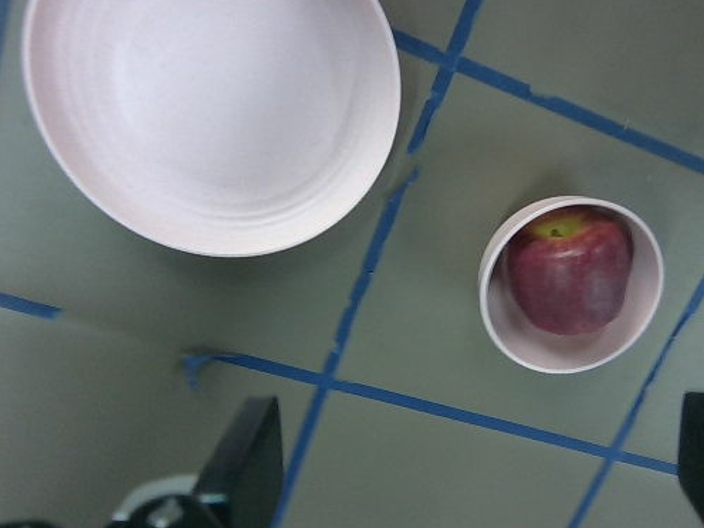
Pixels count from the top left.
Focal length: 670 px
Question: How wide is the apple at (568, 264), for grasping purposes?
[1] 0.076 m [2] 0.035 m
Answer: [1] 0.076 m

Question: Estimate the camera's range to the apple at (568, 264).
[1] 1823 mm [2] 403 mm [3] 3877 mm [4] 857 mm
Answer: [2] 403 mm

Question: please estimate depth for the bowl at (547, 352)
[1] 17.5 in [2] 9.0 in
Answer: [1] 17.5 in

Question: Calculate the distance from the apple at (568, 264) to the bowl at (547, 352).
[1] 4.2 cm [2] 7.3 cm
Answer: [2] 7.3 cm

